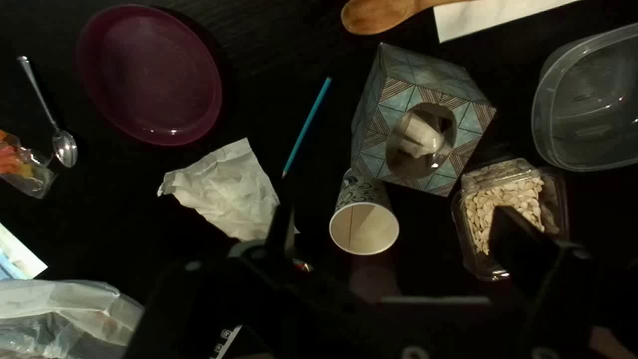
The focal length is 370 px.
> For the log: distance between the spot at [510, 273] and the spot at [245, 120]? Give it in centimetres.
Roughly 43.6 centimetres.
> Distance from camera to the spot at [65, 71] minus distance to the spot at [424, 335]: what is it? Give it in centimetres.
Roughly 42.7 centimetres.
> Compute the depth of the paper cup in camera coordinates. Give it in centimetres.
Roughly 52.6 centimetres.
